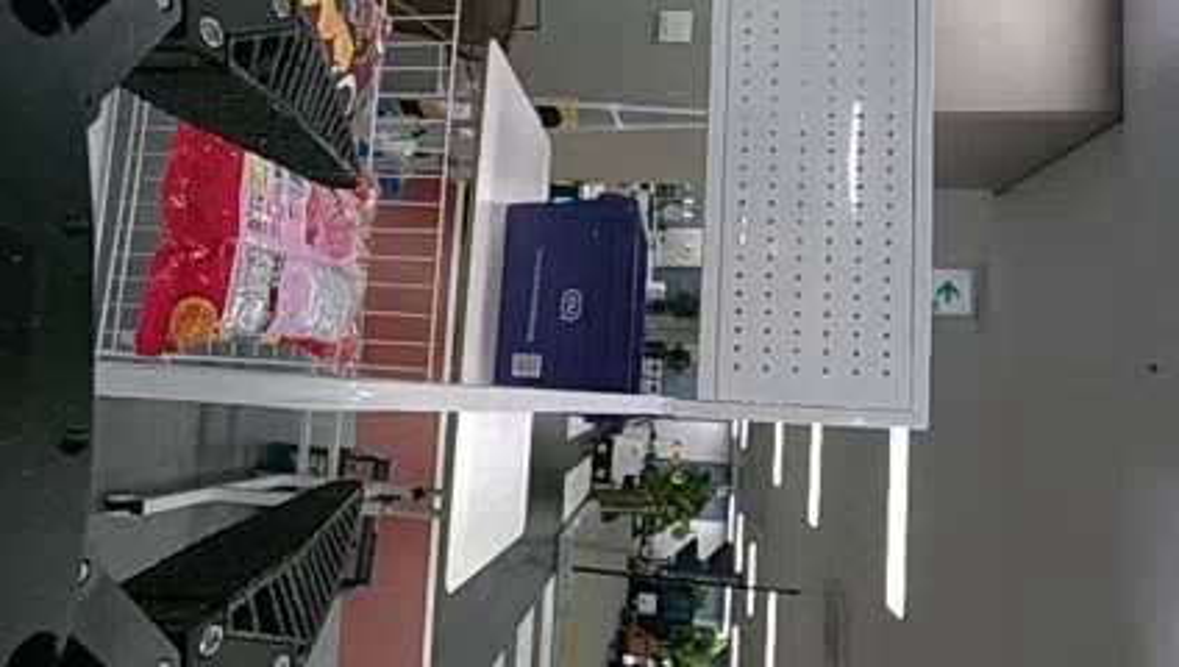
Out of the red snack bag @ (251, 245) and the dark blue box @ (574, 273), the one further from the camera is the dark blue box.
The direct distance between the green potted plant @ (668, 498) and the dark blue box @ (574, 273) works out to 320.7 inches.
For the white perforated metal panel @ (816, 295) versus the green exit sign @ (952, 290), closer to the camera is the white perforated metal panel.
